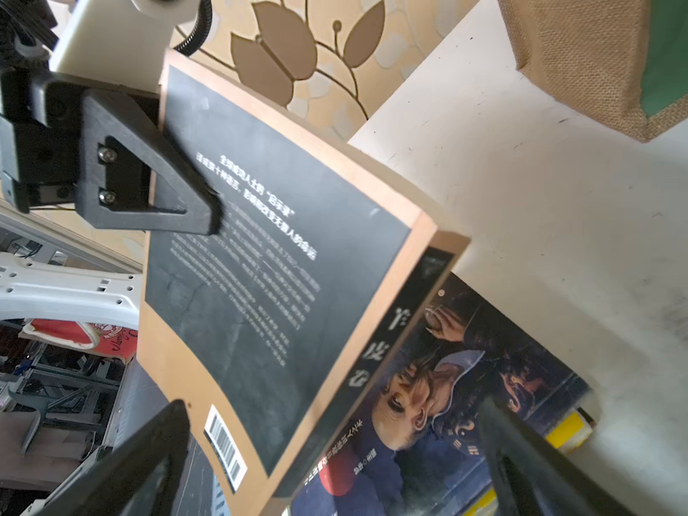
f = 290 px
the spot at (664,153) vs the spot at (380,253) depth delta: 5 inches.
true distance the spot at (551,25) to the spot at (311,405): 13 inches.
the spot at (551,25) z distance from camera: 10 inches.
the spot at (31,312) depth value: 13 inches.
